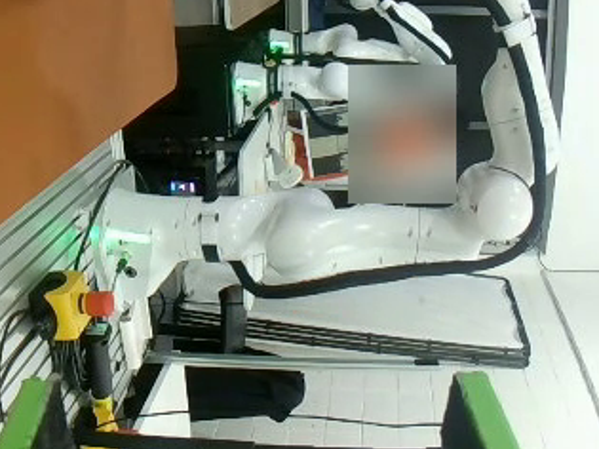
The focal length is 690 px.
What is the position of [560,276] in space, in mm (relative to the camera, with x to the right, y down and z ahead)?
(1810, 370, 4557)

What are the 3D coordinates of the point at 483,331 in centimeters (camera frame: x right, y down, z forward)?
(106.4, 61.9, 385.0)

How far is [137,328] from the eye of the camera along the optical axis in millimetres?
1269

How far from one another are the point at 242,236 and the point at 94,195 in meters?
0.25

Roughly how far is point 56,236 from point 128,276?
184 millimetres

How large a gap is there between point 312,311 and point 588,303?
184.7 cm

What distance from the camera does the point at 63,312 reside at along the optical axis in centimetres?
88.2

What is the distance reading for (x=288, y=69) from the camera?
2256 millimetres

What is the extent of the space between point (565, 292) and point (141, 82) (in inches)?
155.78

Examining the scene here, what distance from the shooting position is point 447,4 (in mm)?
4107

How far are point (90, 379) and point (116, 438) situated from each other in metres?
0.18

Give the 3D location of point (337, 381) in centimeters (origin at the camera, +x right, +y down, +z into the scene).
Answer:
(21.1, 84.7, 366.3)

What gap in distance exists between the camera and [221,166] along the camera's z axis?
2.15 meters

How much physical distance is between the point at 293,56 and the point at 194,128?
25.69 inches

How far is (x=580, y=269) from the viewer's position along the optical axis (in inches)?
181.58

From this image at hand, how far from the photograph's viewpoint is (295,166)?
2.97 m

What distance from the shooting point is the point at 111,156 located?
114.9cm

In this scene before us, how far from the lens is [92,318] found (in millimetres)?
984
